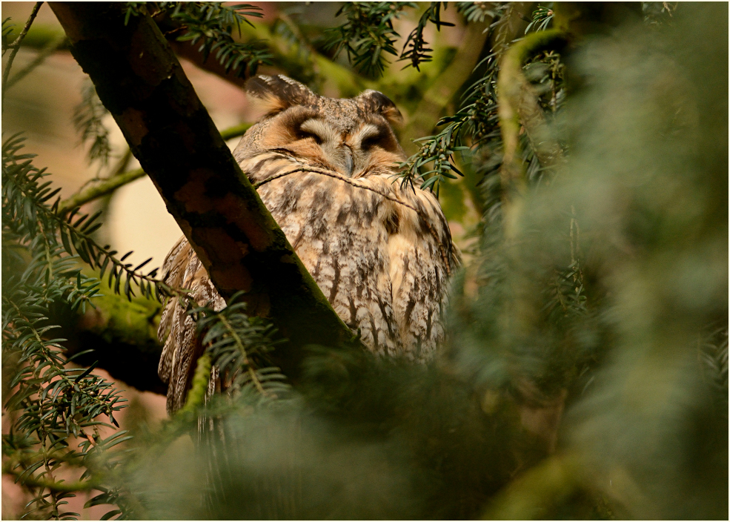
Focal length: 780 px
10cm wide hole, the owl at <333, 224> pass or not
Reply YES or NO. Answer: NO.
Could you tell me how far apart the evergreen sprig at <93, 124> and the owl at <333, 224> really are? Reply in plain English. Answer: Somewhere around 23.4cm.
